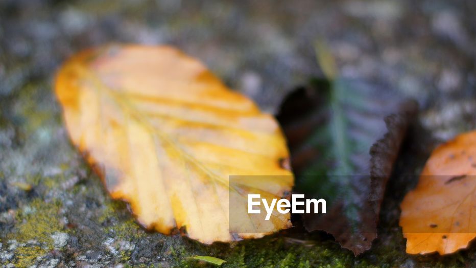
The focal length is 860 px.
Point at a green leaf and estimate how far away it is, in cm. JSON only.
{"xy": [343, 150], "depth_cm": 20.0}
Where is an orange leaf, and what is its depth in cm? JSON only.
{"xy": [174, 141], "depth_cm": 19.4}
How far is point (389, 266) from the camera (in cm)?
18.7
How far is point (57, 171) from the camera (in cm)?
20.2
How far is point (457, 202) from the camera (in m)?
0.190
